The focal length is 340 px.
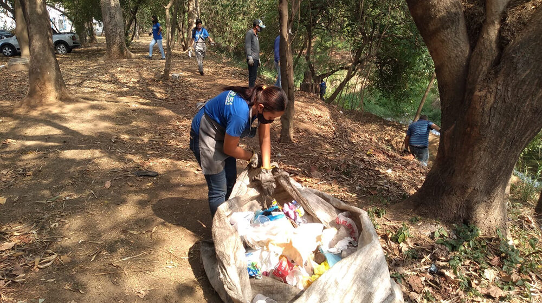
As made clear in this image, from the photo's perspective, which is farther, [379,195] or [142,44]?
[142,44]

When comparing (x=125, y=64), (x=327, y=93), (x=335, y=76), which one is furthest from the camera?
(x=327, y=93)

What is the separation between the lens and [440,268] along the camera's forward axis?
282 cm

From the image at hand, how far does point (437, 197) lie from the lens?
3.25 metres

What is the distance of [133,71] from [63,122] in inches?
185

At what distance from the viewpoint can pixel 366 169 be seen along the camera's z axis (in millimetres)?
4816

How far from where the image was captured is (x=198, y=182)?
417 cm

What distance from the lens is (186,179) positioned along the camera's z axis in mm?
4227

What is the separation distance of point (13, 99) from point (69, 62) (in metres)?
6.36

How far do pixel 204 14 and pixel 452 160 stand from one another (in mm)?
19651

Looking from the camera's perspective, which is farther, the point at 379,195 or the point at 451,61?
the point at 379,195

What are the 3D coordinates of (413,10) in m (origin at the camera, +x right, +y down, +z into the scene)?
(1.32, -1.31, 3.12)

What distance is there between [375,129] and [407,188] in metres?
6.63

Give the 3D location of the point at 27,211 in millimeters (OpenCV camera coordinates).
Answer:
(-2402, 592, 3336)

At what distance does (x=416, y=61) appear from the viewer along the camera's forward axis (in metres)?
10.0

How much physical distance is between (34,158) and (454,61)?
510 centimetres

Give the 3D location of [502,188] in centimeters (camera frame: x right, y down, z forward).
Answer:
(208, 33, 303)

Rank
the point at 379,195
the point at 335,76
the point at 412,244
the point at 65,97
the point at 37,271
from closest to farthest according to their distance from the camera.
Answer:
the point at 37,271 → the point at 412,244 → the point at 379,195 → the point at 65,97 → the point at 335,76

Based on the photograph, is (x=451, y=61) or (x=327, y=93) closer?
(x=451, y=61)

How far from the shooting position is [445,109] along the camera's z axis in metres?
3.24

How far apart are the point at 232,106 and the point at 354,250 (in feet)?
4.71

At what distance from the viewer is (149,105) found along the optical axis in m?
7.03

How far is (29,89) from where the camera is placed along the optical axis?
625cm
